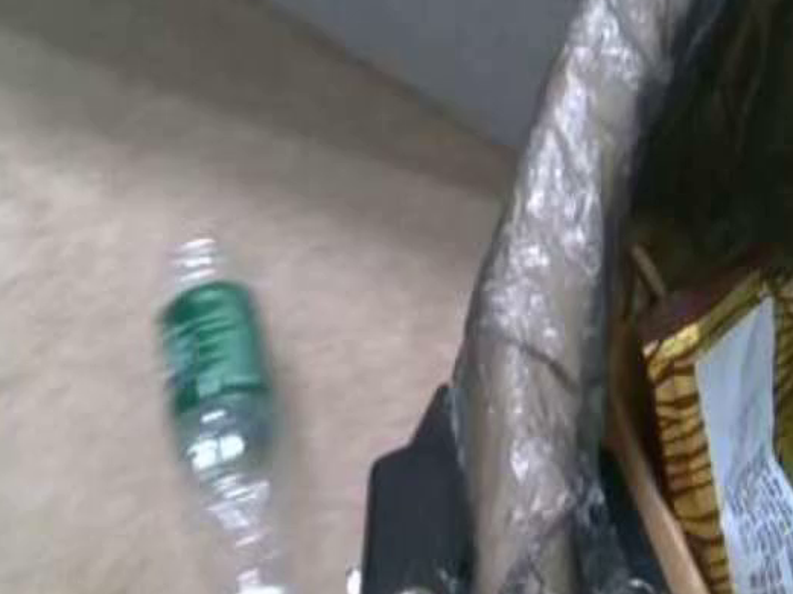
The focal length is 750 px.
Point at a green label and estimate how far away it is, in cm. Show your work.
Location: (207, 326)
Edges: (165, 356), (260, 333)
Span in pixels = √((260 − 165)² + (356 − 333)²) = 98 px
Physical span ≈ 5.4 cm
Depth = focal length × physical span ÷ span in pixels = 750 × 5.4 ÷ 98 = 41.3 cm
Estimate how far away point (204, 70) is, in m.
0.550
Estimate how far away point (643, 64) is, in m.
0.121
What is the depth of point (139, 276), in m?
0.477
